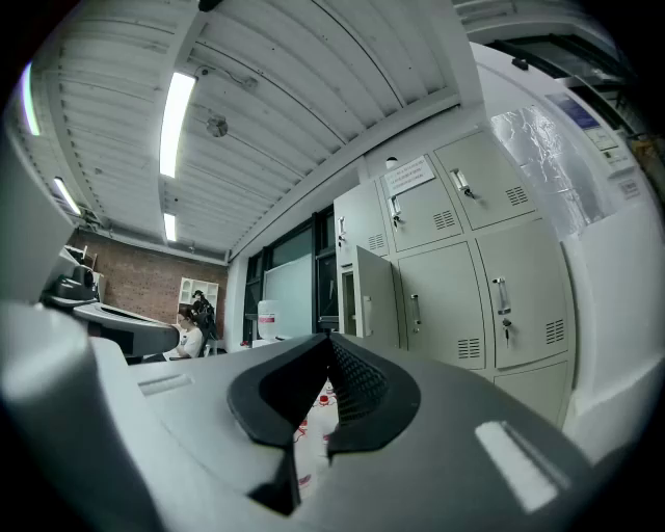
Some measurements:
The nearer to the camera, of point [441, 186] and point [203, 247], is point [441, 186].
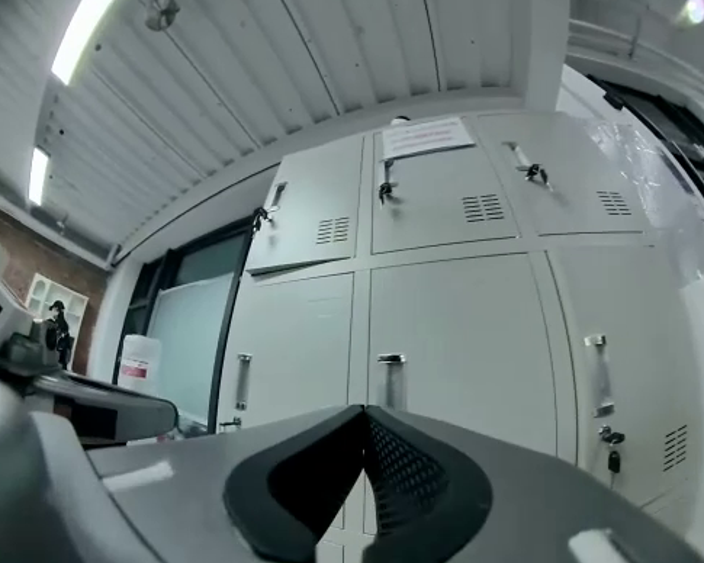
The nearer to the camera, of point [434, 244] and the locker bank at [459, 348], is the locker bank at [459, 348].
